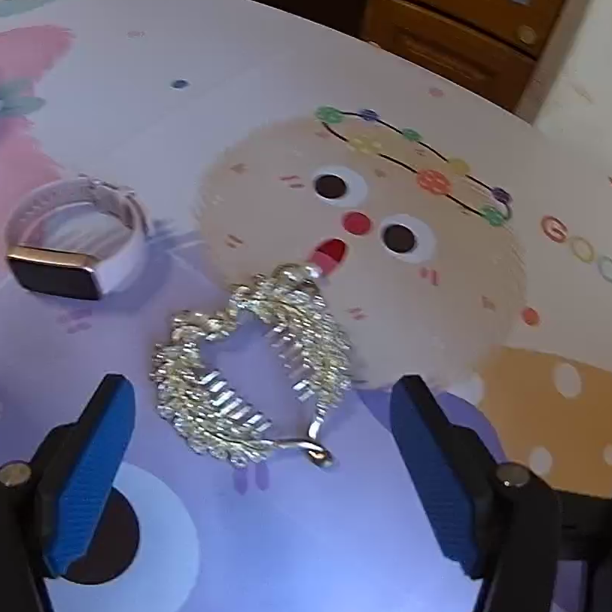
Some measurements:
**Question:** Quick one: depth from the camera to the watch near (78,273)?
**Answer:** approx. 17.2cm

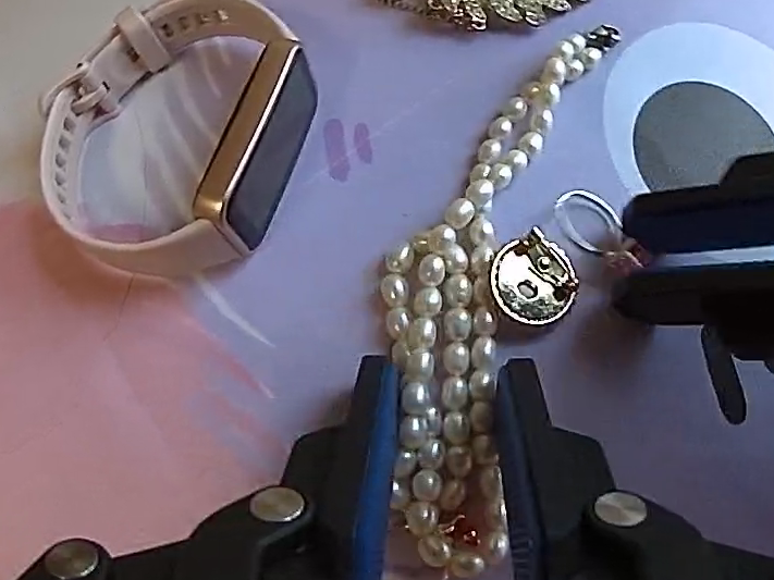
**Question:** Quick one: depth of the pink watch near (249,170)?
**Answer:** approx. 12.3cm

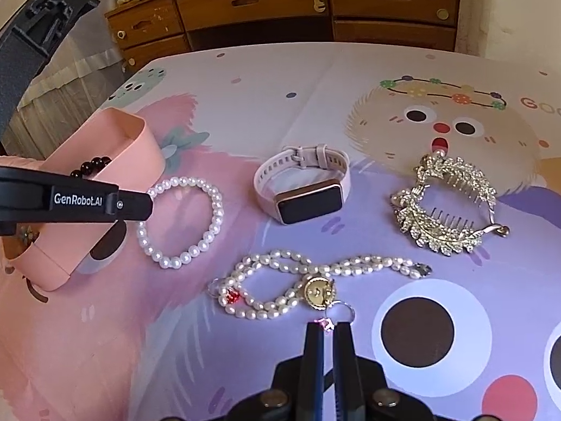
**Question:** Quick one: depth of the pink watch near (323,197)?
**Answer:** approx. 20.7cm

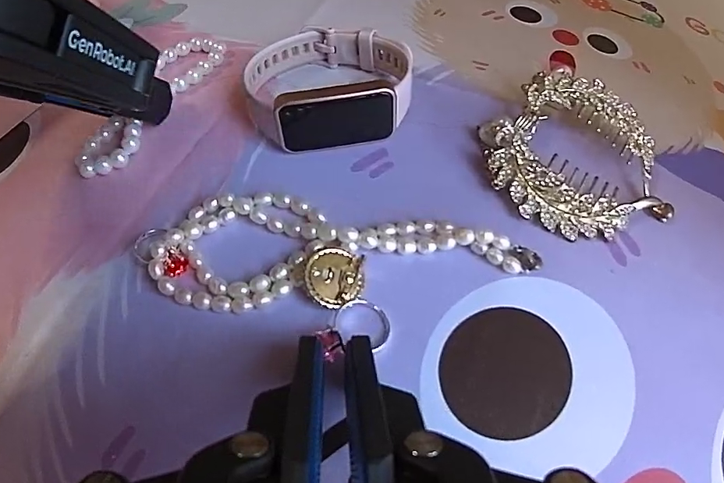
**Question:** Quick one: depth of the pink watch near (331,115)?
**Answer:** approx. 16.4cm

